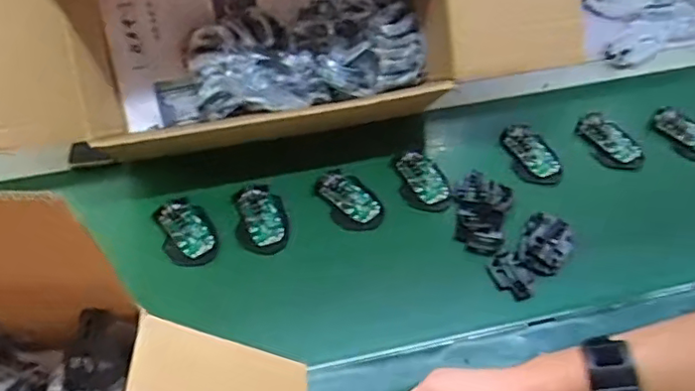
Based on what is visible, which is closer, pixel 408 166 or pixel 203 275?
pixel 203 275

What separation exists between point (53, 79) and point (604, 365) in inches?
26.60

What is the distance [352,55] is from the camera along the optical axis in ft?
2.974

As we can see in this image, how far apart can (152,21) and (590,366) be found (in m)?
0.785

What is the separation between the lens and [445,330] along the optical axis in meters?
0.736

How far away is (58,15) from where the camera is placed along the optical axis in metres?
0.722

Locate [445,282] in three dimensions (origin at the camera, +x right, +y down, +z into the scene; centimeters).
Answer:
(12.9, 11.5, 77.1)

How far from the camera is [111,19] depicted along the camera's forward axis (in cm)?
90.7

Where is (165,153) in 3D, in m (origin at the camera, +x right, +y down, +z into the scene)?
(-0.283, -0.066, 0.910)

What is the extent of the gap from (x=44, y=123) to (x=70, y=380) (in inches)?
13.56

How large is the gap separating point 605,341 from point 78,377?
437mm

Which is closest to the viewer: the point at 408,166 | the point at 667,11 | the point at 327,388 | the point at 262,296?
the point at 327,388

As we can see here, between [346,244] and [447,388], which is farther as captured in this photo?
[346,244]

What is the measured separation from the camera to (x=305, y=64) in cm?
89.7

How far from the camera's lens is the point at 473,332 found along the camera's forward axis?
2.401 ft

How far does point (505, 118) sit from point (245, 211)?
0.444 m

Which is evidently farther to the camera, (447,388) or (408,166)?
(408,166)

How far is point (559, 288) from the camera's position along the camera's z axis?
0.760 metres

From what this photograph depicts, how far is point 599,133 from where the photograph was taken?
2.946 feet

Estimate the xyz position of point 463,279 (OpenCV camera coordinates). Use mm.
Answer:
(153, 111, 772)

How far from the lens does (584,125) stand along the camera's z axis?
2.976ft

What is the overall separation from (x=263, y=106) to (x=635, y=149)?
0.560 metres

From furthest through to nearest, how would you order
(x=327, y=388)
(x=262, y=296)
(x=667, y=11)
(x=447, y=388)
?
(x=667, y=11), (x=262, y=296), (x=327, y=388), (x=447, y=388)
